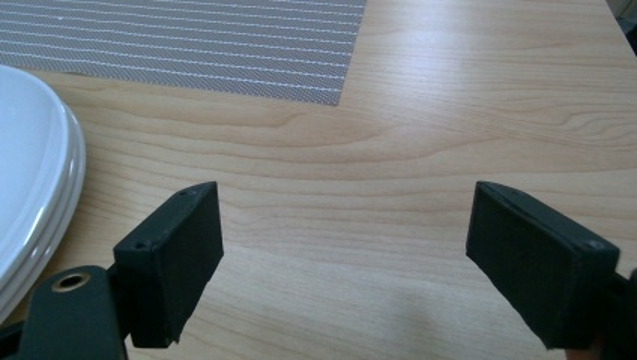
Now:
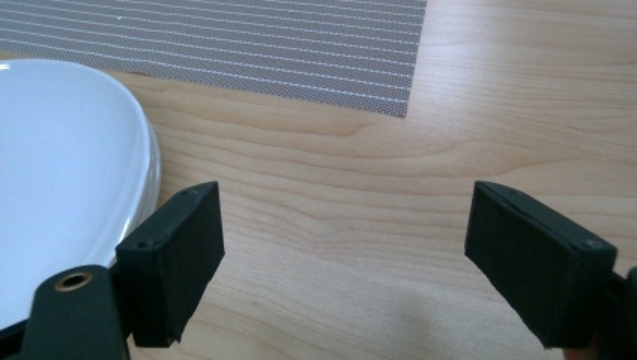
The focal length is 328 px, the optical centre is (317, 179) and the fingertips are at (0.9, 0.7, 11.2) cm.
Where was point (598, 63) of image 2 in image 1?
[526, 47]
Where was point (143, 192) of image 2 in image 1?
[56, 190]
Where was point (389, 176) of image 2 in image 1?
[316, 163]
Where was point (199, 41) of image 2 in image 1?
[140, 39]
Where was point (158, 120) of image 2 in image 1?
[92, 119]
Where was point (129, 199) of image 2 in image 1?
[40, 197]
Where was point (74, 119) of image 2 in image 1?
out of view
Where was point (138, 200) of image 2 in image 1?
[50, 197]
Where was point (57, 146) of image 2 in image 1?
out of view
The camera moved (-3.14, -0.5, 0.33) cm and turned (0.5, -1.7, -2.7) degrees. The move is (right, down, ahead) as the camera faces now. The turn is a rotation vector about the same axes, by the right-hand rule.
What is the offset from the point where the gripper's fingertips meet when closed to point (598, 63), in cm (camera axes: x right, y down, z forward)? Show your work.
In image 1: (526, 47)
Lens distortion: small
With the camera's turn undone = (526, 47) rotated by (-0.5, 1.7, 2.7) degrees = (545, 58)
Disparity in x = 545 - 598 = -53 px
Pixels from centre = 545 - 317 = 228 px
Depth = (focal length * move right - pixels from centre * move ahead) / disparity = (328 * (-3.14) - 228 * 0.33) / (-53) = (-1029.92 - 75.24) / (-53) = -1105.16 / (-53) = 20.9 cm
Right of the camera: about 18.1 cm
Down from the camera: about -7.5 cm
Offset = (right, down, depth) - fingertips = (18.1, -7.5, 20.9) - (0.9, 0.7, 11.2) = (17.2, -8.2, 9.7) cm
Would closing now pinch that exact spot? no
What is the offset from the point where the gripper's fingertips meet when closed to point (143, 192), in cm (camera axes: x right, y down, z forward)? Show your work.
In image 1: (56, 190)
Lens distortion: small
With the camera's turn undone = (56, 190) rotated by (-0.5, 1.7, 2.7) degrees = (71, 181)
Disparity in x = 71 - 143 = -72 px
Pixels from centre = 71 - 317 = -246 px
Depth = (focal length * move right - pixels from centre * move ahead) / disparity = (328 * (-3.14) - (-246) * 0.33) / (-72) = (-1029.92 - (-81.18)) / (-72) = -948.74 / (-72) = 13.2 cm
Right of the camera = (x - centre x) * depth / focal length = (143 - 317) * 13.2 / 328 = -7.0 cm
Down from the camera = (y - centre y) * depth / focal length = (192 - 179) * 13.2 / 328 = 0.5 cm
Offset = (right, down, depth) - fingertips = (-7.0, 0.5, 13.2) - (0.9, 0.7, 11.2) = (-7.9, -0.2, 2.0) cm
Would closing now pinch that exact spot? no
